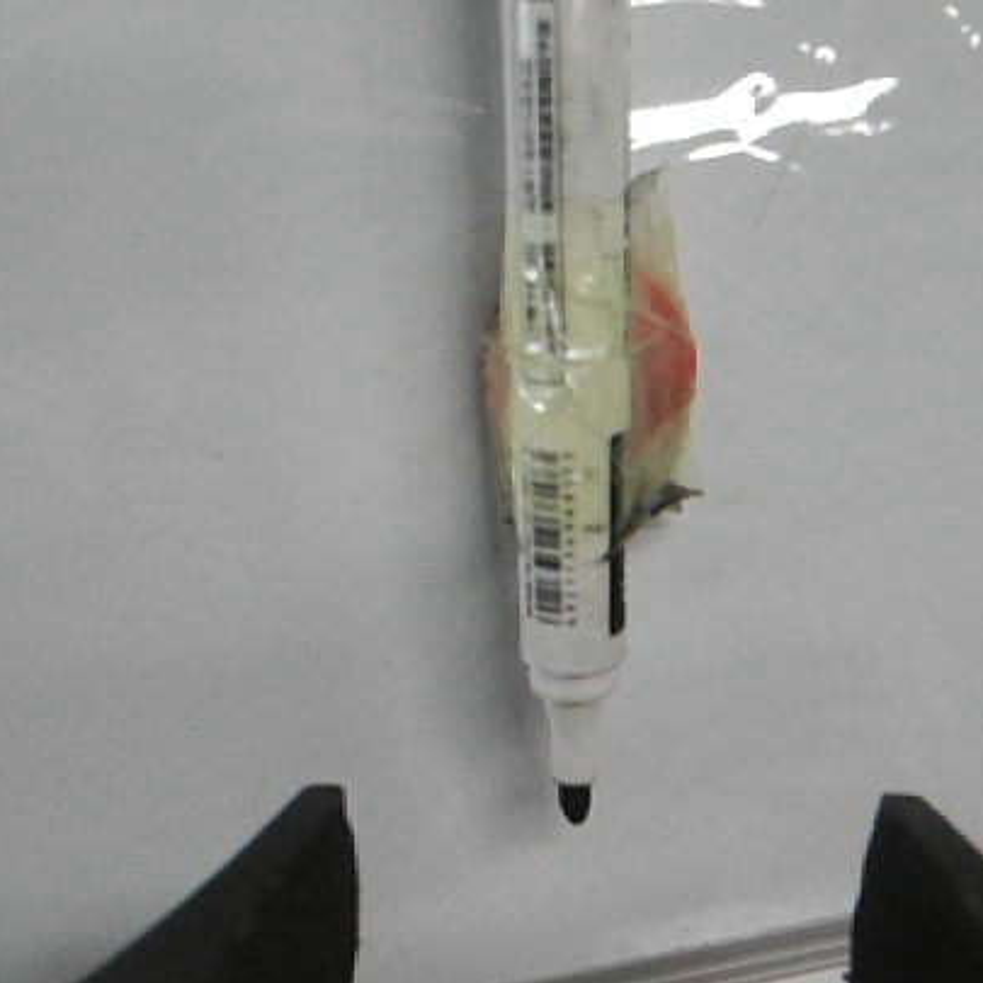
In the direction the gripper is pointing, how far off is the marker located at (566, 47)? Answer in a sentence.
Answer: The remaining forward travel before the fingers are even with the marker located at (566, 47) is 2 inches.
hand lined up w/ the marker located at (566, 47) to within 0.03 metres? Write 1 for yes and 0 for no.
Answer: 0
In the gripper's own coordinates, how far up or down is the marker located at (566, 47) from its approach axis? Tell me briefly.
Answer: You'd move 3 inches up.
